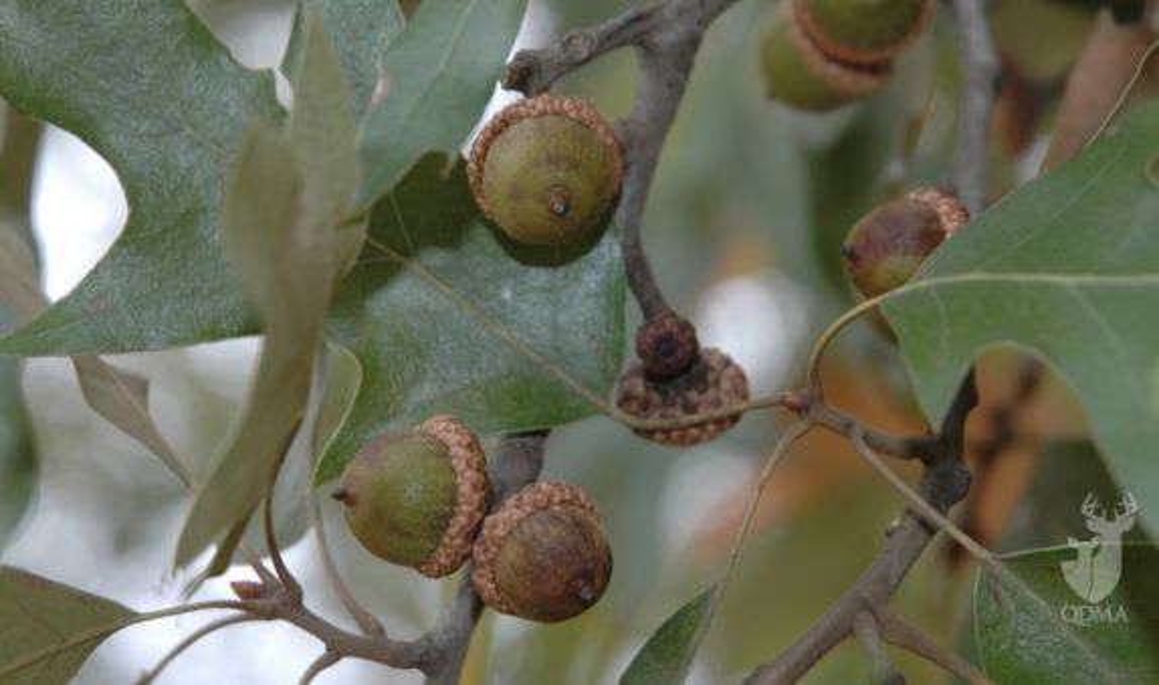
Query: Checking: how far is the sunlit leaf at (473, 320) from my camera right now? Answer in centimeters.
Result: about 17.2 cm
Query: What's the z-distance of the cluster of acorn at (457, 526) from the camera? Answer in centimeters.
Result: about 16.3 cm
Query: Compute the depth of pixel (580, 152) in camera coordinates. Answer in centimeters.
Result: about 16.3 cm
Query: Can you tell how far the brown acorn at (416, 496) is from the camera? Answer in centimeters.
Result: about 15.9 cm
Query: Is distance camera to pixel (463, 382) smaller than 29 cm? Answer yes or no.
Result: yes
